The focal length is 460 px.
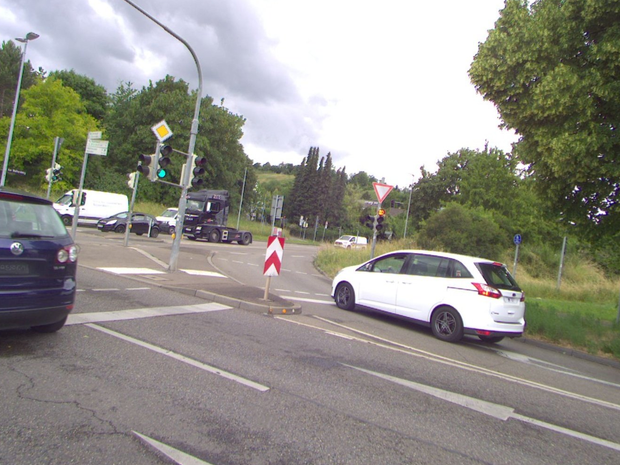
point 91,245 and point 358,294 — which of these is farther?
point 358,294

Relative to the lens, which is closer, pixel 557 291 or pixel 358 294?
pixel 358 294

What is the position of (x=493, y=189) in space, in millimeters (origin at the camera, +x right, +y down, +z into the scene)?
(13335, -2998, 33761)

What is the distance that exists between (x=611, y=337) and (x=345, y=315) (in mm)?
6523

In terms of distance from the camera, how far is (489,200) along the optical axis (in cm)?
3296

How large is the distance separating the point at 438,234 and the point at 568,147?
18.0 meters

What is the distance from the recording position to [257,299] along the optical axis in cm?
903

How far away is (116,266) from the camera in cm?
1197

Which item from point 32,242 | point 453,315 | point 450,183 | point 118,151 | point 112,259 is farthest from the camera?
point 118,151

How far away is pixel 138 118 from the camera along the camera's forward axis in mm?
55986

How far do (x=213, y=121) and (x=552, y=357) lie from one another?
184 ft

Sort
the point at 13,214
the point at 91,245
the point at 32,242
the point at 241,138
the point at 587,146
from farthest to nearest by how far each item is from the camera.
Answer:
the point at 241,138, the point at 587,146, the point at 13,214, the point at 91,245, the point at 32,242

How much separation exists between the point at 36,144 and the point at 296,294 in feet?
144

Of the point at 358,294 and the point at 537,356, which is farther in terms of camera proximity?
the point at 358,294

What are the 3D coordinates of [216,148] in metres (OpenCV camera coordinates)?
(-13.58, -11.72, 66.48)

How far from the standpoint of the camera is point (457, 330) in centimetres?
848

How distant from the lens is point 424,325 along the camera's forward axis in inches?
359

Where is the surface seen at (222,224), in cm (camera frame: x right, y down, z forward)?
(-650, -59, 3400)

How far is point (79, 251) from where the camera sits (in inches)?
177

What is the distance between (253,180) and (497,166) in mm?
43344

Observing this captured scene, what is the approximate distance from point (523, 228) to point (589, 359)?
24477 mm

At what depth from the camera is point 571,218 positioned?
40.0 ft

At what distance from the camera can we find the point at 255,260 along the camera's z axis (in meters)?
22.2
